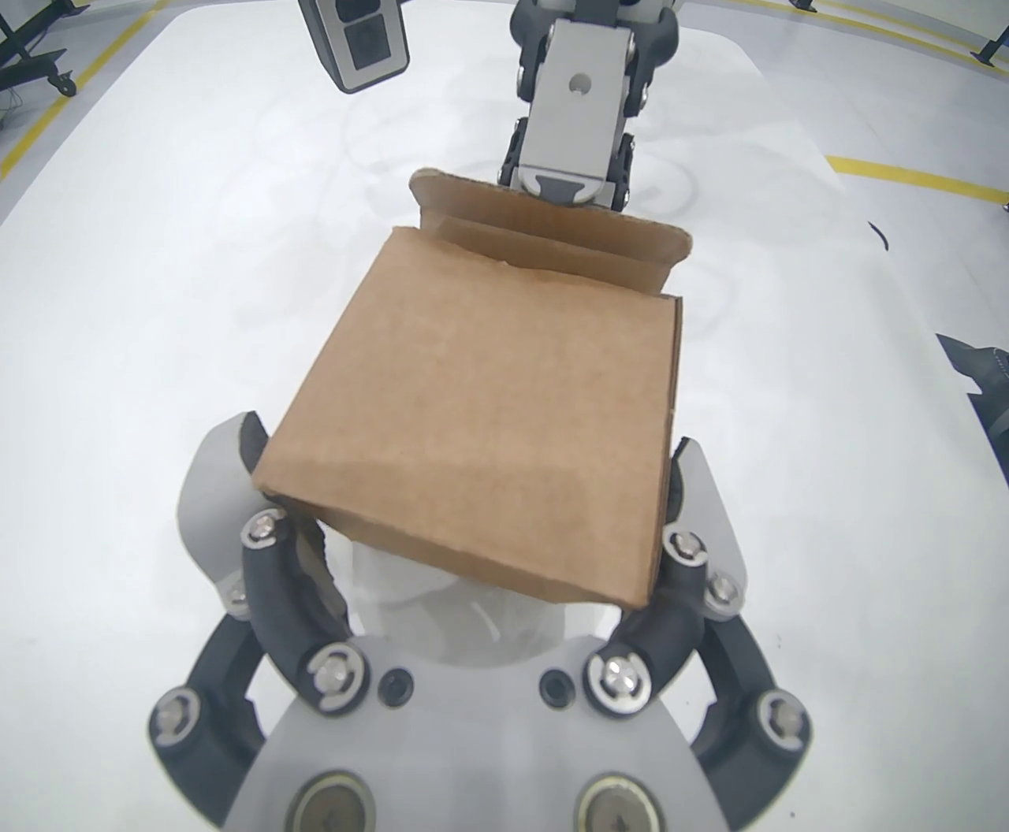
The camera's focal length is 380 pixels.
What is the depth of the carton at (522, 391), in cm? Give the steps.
Physical size: about 8.1 cm
Edges: (326, 342), (670, 428)
Size in the image = sqrt((670 - 326)^2 + (428 - 342)^2) = 355 px
Distance = focal length * physical size / size in the image = 380 * 8.1 / 355 = 8.7 cm
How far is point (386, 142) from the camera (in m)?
0.247
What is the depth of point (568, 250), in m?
0.098
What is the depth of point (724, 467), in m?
0.165
